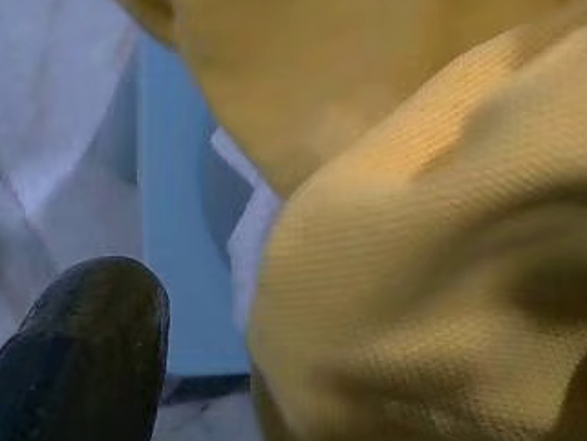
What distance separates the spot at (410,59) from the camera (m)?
0.117 m, roughly.

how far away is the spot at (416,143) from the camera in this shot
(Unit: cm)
It's roughly 9.2 cm from the lens.

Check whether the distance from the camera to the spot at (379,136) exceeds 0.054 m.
Yep

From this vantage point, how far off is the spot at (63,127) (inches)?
Its depth is about 28.9 in.

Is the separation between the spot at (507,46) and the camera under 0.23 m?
Yep

